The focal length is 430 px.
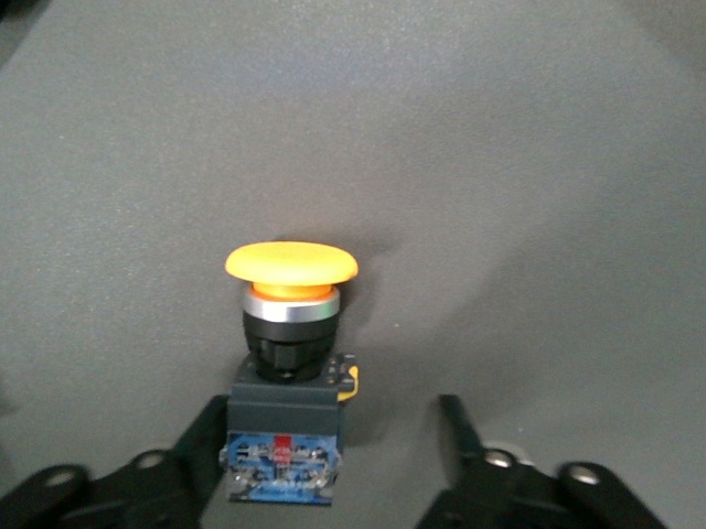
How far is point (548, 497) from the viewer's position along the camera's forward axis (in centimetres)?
10.1

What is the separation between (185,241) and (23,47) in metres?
0.080

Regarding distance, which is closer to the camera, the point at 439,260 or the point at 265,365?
the point at 265,365

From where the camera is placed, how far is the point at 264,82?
0.465 feet

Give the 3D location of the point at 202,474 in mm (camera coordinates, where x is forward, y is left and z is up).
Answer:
(124, 45, -61)

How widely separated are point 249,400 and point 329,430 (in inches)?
0.95

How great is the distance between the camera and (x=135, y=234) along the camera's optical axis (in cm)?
14.8

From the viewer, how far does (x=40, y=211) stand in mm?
146

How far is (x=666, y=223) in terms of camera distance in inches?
5.99

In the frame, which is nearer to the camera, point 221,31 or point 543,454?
point 221,31

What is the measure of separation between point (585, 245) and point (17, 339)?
20.8 cm

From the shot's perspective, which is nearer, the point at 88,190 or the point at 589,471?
the point at 589,471

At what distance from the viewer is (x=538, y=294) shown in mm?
155

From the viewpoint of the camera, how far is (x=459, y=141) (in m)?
0.146

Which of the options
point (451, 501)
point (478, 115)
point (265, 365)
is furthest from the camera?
point (478, 115)

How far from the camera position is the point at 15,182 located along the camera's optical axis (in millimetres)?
145

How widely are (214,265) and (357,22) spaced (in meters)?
0.095

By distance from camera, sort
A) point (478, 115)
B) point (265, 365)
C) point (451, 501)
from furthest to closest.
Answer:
point (478, 115)
point (265, 365)
point (451, 501)

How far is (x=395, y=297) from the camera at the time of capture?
0.153m

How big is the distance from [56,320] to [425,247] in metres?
0.135

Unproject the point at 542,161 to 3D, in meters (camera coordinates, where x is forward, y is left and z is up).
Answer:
(0.148, -0.065, 0.036)

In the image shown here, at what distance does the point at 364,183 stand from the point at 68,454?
0.492 feet

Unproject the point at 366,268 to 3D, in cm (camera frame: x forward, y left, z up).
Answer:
(15.2, -0.4, -0.1)
